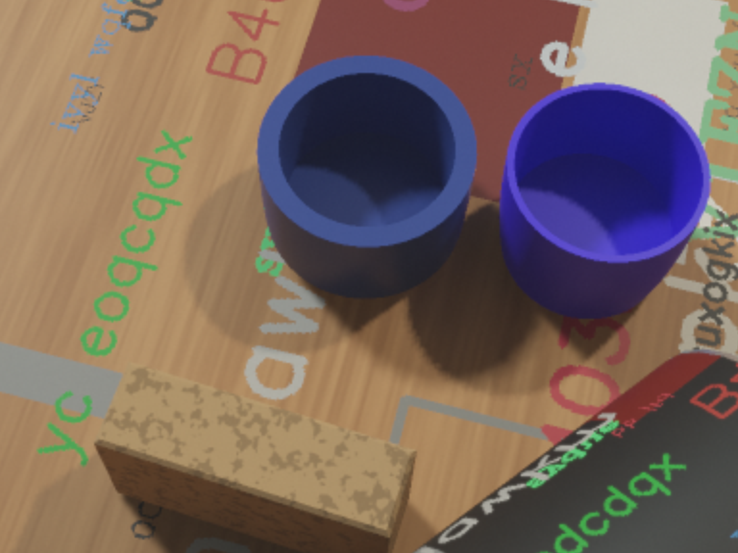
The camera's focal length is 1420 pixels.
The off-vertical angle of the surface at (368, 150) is 90°.
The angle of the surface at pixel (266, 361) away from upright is 90°.
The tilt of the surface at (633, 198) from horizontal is 0°.
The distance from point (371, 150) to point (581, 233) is 1.8in.
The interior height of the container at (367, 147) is 0.9in.
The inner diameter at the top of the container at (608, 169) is 1.4in.
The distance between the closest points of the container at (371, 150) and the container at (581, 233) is 0.2in.
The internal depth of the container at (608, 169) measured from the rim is 0.9in.
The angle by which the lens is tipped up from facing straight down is 24°.
